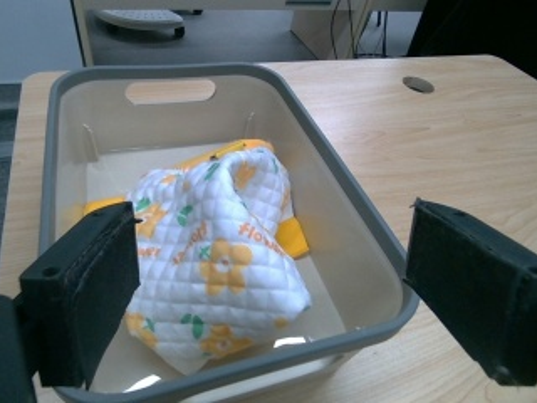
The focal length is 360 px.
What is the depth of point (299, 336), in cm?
25.5
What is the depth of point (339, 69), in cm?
55.5
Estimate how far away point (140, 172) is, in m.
0.347
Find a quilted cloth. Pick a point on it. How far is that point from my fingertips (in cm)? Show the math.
Where the fingertips would meet: pixel (268, 222), depth ≈ 11.2 cm
Quilted cloth: pixel (220, 293), depth ≈ 18.9 cm
Forward = object depth - fingertip depth = 18.9 - 11.2 = 7.7 cm
Right of the fingertips ≈ -1.7 cm
Down from the fingertips ≈ 4.1 cm
Straight-line distance = √(forward² + right² + down²) = √(7.7² + (-1.7)² + 4.1²) = 8.9 cm
